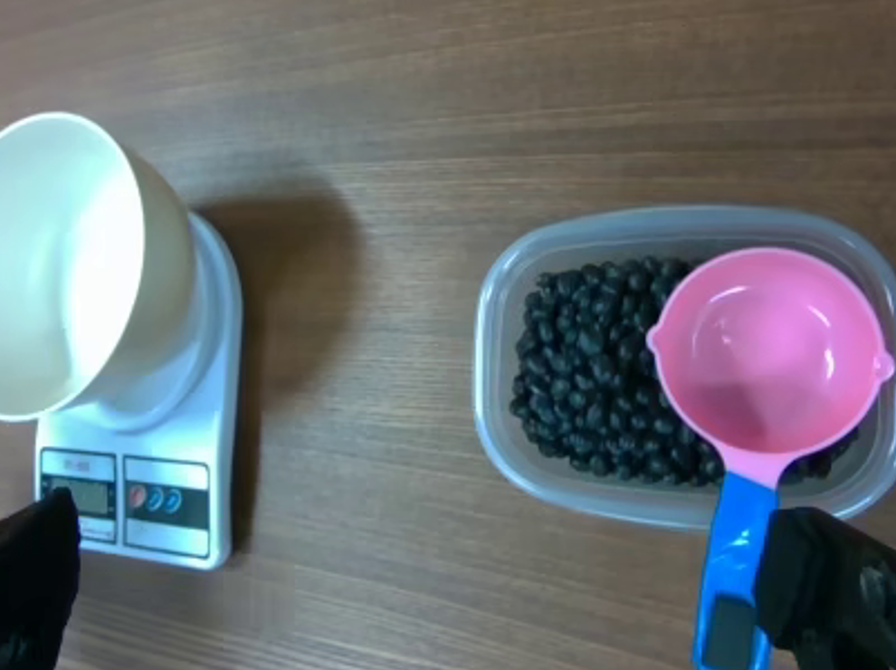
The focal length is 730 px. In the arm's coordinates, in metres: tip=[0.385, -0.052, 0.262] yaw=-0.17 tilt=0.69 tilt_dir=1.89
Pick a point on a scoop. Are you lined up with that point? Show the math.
Scoop: at (763, 340)
Where the gripper would land, going straight down: (625, 448)
Error right in the picture: about 0.054 m
Error up in the picture: about 0.042 m
Picture right, in the arm's axes = (cos(yaw), sin(yaw)) = (cos(-0.17), sin(-0.17)) = (0.986, -0.169)
Picture up, in the arm's axes = (-sin(yaw), cos(yaw)) = (0.169, 0.986)
Move = error right * picture right + error up * picture up = 0.054 * (0.986, -0.169) + 0.042 * (0.169, 0.986) = (0.060, 0.032) m
New position = tip + move = (0.385, -0.052) + (0.060, 0.032) = (0.445, -0.020) m
Distance to move = sqrt(0.060^2 + 0.032^2) = 0.068 m
Lined up (within 0.02 m)? 0.068 >= 0.02, so no
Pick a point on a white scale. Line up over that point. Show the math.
White scale: at (137, 447)
Where the gripper would land, going straight down: (625, 448)
Error right in the picture: about -0.293 m
Error up in the picture: about -0.013 m
Picture right, in the arm's axes = (cos(yaw), sin(yaw)) = (cos(-0.17), sin(-0.17)) = (0.986, -0.169)
Picture up, in the arm's axes = (-sin(yaw), cos(yaw)) = (0.169, 0.986)
Move = error right * picture right + error up * picture up = -0.293 * (0.986, -0.169) + (-0.013) * (0.169, 0.986) = (-0.291, 0.037) m
New position = tip + move = (0.385, -0.052) + (-0.291, 0.037) = (0.094, -0.015) m
Distance to move = sqrt((-0.291)^2 + 0.037^2) = 0.293 m
Lined up before the move (within 0.02 m)? 0.293 >= 0.02, so no
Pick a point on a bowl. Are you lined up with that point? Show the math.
Bowl: at (693, 233)
Where the gripper would land, going straight down: (625, 448)
Error right in the picture: about 0.030 m
Error up in the picture: about 0.084 m
Picture right, in the arm's axes = (cos(yaw), sin(yaw)) = (cos(-0.17), sin(-0.17)) = (0.986, -0.169)
Picture up, in the arm's axes = (-sin(yaw), cos(yaw)) = (0.169, 0.986)
Move = error right * picture right + error up * picture up = 0.030 * (0.986, -0.169) + 0.084 * (0.169, 0.986) = (0.044, 0.078) m
New position = tip + move = (0.385, -0.052) + (0.044, 0.078) = (0.429, 0.026) m
Distance to move = sqrt(0.044^2 + 0.078^2) = 0.090 m
Lined up (within 0.02 m)? 0.090 >= 0.02, so no
